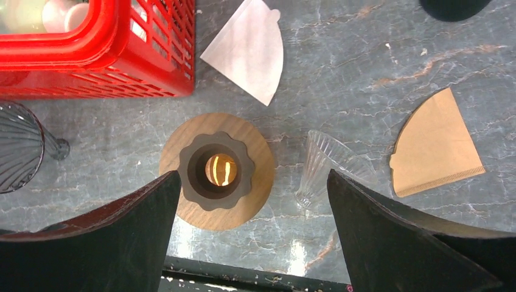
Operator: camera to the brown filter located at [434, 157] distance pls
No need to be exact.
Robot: 0.34 meters.
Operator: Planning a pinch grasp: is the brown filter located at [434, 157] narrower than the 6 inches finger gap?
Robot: Yes.
